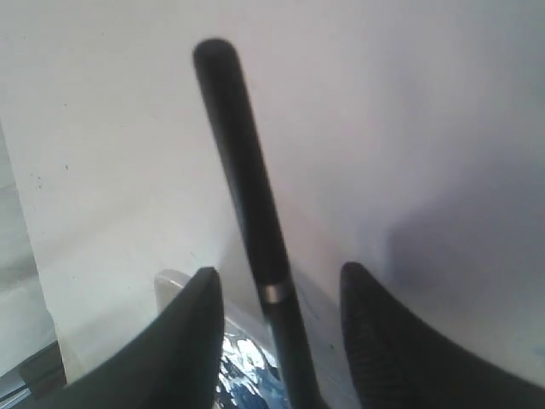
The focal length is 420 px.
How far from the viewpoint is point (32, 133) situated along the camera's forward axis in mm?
357

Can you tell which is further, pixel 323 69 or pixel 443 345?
pixel 323 69

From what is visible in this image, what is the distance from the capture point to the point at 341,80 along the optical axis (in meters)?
0.103

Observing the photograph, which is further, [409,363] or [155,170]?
[155,170]

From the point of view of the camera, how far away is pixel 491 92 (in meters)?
0.079

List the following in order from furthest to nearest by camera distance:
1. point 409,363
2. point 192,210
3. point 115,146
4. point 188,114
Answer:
point 115,146 → point 192,210 → point 188,114 → point 409,363

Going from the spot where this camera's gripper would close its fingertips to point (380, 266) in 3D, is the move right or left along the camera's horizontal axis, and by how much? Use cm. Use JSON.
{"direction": "right", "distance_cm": 2.9}

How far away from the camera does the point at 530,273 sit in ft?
0.292

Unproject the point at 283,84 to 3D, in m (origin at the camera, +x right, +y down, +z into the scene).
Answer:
(0.003, -0.028, 0.117)

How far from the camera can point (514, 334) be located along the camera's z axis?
9.8 centimetres

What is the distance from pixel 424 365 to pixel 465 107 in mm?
49

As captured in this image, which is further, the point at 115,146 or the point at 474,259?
the point at 115,146

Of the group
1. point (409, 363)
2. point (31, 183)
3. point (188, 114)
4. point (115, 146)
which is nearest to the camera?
point (409, 363)

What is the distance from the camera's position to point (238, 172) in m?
0.076

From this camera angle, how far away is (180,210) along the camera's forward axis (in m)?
0.204

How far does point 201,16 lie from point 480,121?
0.088 metres

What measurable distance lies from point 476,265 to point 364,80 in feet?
0.164

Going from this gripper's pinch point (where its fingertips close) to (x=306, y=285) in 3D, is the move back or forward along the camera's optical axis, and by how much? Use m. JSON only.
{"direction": "forward", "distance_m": 0.032}

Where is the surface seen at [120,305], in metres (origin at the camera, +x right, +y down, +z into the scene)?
(-0.139, 0.110, 0.389)

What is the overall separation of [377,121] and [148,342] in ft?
0.228

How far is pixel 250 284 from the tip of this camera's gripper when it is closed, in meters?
0.063

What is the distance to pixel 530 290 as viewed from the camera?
0.298ft

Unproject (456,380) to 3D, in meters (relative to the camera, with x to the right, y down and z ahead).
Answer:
(0.028, 0.029, 0.063)

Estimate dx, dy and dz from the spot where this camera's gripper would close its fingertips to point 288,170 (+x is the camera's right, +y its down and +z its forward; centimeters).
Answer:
(0.4, -3.8, 1.2)

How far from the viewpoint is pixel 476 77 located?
0.263 ft

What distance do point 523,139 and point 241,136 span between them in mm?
52

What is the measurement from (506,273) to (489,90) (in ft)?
0.134
